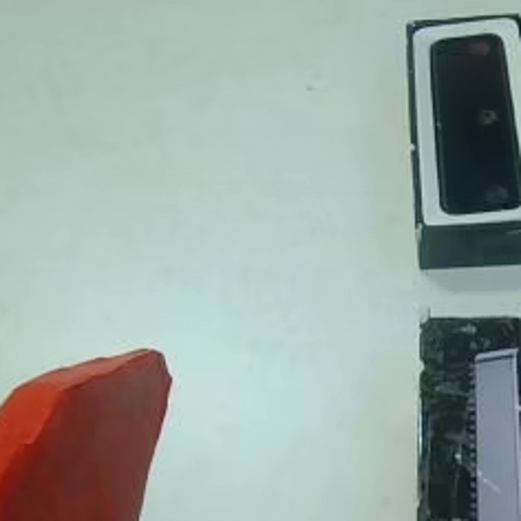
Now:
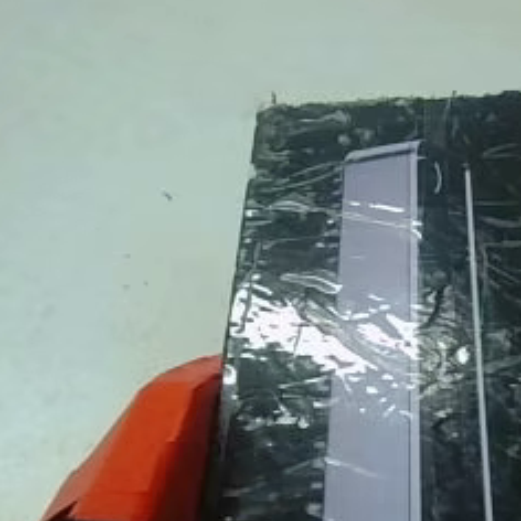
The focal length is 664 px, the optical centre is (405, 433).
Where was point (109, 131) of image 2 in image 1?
[254, 61]
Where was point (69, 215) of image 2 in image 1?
[255, 121]
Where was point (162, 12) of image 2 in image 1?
out of view
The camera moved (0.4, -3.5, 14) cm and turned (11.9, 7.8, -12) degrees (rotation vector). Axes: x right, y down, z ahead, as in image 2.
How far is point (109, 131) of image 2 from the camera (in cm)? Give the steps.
Same point in image 1: (254, 61)
Lens distortion: small
Corrected for the turn = (254, 61) rotated by (-11.9, -7.8, 12) degrees = (238, 186)
Shift in x = 238 − 109 = 129 px
Pixels from centre = 238 − 405 = -167 px
Depth = (focal length × move right − pixels from centre × move ahead) ÷ shift = (664 × 0.4 − (-167) × 14) ÷ 129 = (265.6 − (-2338)) ÷ 129 = 2603.6 ÷ 129 = 20.2 cm
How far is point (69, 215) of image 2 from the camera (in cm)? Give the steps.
Same point in image 1: (255, 121)
Lens distortion: small
Corrected for the turn = (255, 121) rotated by (-11.9, -7.8, 12) degrees = (225, 237)
Shift in x = 225 − 69 = 156 px
Pixels from centre = 225 − 405 = -180 px
Depth = (focal length × move right − pixels from centre × move ahead) ÷ shift = (664 × 0.4 − (-180) × 14) ÷ 156 = (265.6 − (-2520)) ÷ 156 = 2785.6 ÷ 156 = 17.9 cm
